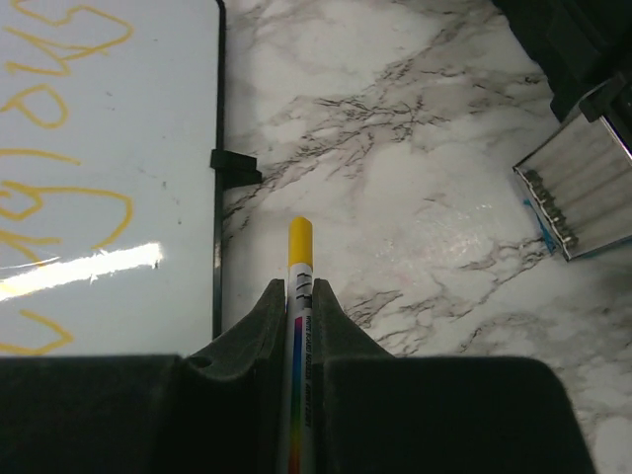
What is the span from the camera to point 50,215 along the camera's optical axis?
22.7 centimetres

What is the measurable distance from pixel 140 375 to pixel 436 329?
9.02 inches

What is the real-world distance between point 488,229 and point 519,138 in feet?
0.21

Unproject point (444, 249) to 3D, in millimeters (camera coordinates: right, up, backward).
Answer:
(81, -7, -249)

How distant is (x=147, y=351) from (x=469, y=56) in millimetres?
287

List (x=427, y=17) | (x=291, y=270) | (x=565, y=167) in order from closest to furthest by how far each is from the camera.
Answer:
(x=291, y=270) → (x=565, y=167) → (x=427, y=17)

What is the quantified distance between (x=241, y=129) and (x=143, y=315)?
155 millimetres

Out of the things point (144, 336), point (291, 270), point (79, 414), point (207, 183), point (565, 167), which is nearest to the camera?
point (79, 414)

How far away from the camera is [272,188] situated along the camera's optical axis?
11.23 inches

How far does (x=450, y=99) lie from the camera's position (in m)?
0.27

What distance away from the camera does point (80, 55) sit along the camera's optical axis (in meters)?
0.25

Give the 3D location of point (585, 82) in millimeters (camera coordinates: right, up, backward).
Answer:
(117, 69, -168)

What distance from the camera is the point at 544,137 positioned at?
0.25m

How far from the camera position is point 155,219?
24.3cm

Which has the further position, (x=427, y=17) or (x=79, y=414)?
(x=427, y=17)

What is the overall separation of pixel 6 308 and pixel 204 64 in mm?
199

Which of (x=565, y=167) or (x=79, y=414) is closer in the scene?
(x=79, y=414)

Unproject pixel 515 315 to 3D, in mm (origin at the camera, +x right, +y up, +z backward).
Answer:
(119, -46, -232)

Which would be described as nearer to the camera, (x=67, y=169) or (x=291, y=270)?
(x=291, y=270)

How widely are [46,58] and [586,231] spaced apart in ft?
1.12

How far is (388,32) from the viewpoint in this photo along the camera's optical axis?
0.951ft

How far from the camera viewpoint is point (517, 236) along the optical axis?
0.24 m

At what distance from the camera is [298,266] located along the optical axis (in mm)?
163
